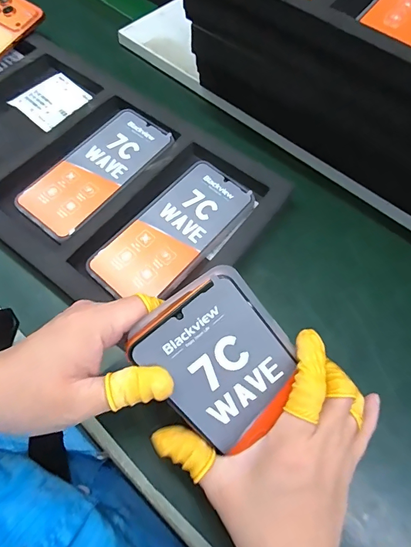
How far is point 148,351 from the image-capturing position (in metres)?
0.222

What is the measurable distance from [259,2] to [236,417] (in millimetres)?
310

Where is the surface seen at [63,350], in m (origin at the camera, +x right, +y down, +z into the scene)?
(-0.076, 0.040, 0.214)

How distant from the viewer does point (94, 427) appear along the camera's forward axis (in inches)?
12.59

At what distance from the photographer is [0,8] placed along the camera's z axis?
46.4 cm

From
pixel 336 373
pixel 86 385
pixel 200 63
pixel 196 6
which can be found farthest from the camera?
pixel 200 63

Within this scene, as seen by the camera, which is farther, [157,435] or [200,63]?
[200,63]

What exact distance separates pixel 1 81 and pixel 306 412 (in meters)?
0.483

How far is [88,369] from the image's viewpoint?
222 mm

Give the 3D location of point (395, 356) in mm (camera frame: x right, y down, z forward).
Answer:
(170, 72, 345)

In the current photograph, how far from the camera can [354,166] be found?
380mm

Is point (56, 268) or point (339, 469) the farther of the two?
point (56, 268)

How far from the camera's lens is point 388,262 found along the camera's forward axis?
36.6 cm

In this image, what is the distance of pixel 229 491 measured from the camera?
0.763ft

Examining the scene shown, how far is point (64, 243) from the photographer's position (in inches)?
14.04

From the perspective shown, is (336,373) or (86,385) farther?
(336,373)

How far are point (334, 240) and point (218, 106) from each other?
21.9 centimetres

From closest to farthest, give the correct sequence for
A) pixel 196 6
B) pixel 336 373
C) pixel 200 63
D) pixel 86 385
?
pixel 86 385, pixel 336 373, pixel 196 6, pixel 200 63

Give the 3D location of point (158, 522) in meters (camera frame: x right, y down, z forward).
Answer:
(-0.040, 0.214, 0.359)

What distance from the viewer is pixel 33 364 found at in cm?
21.5

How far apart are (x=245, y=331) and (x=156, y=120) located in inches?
11.65

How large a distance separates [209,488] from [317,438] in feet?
0.231

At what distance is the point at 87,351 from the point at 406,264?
303 millimetres
